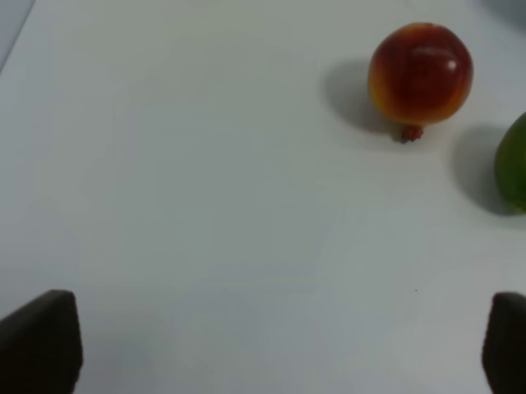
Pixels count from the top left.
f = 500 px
[INFO] offset from gripper axis to the pomegranate at (421, 72) (millimetres): 112 to the right, then 17 up
[INFO] fingertip approach distance the pomegranate at (421, 72) (millimetres): 275
